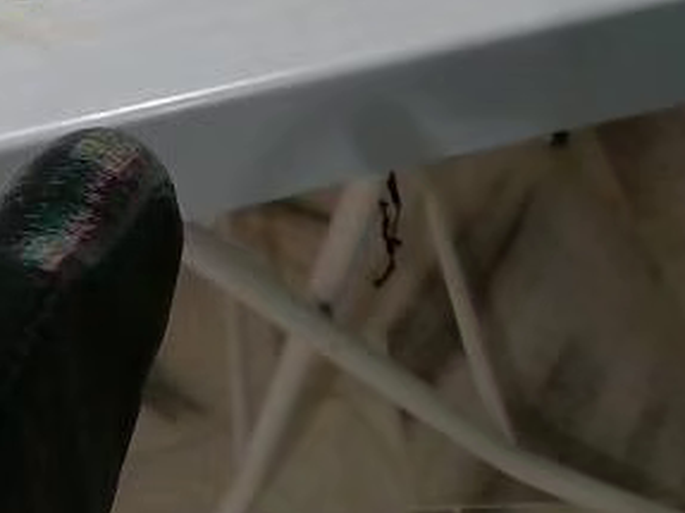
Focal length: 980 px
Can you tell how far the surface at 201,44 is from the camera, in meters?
0.264 meters.
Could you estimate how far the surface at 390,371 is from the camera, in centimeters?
70.0 centimeters.
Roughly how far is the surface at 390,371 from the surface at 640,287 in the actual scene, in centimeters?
42.5 centimeters.
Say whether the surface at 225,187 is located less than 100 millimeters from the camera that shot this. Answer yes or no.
No.
